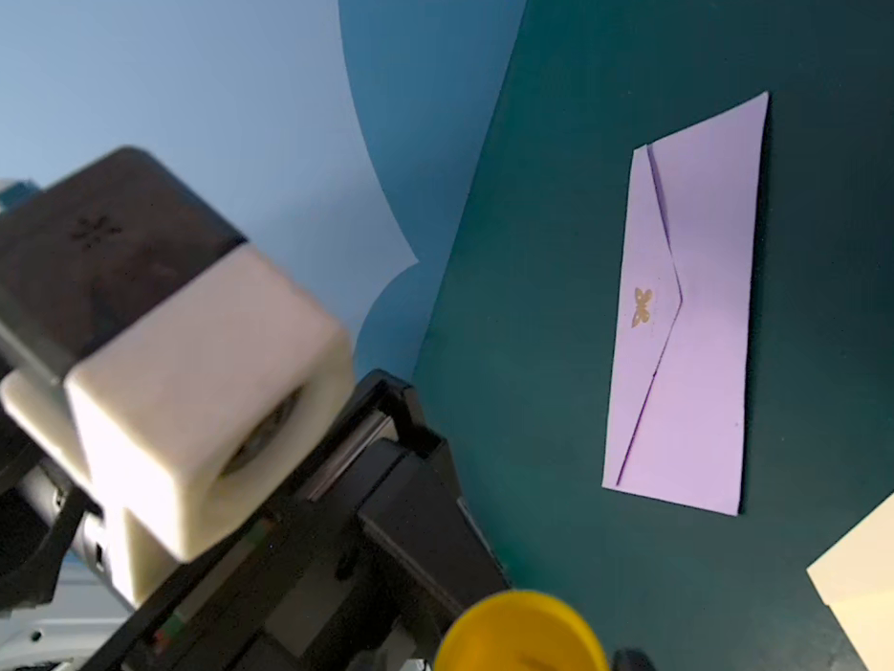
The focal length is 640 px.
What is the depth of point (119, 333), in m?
0.085
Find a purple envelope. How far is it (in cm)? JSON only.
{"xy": [686, 267], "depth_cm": 39.4}
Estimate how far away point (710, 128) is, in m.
0.399
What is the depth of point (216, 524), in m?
0.096
